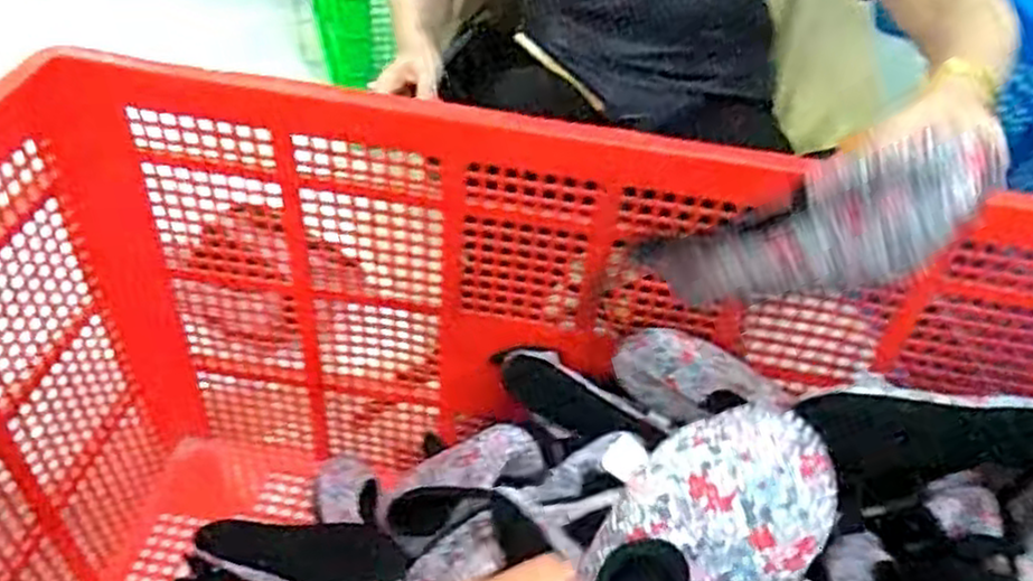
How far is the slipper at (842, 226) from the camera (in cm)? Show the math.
Opposite edges: (635, 268), (1009, 160)
Real size across the line of sight ~ 23.3 cm
Size in pixels = sqrt((1009 - 635)**2 + (268 - 160)**2) = 389 px
Focal length ~ 840 px
Distance = focal length * real size / size in pixels = 840 * 23.3 / 389 = 50.3 cm
